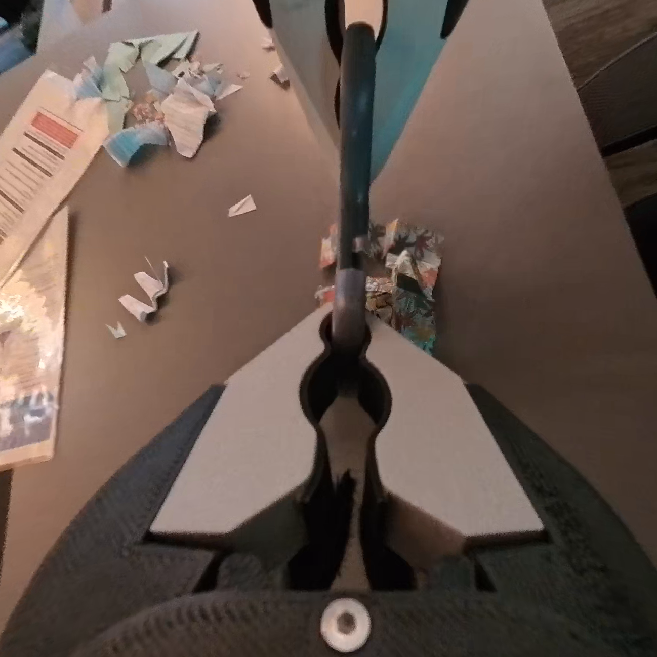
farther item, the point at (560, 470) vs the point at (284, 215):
point at (284, 215)
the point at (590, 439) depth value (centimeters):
23.4
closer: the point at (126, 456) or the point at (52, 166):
point at (126, 456)
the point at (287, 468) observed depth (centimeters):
7.4
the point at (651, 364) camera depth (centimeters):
23.3
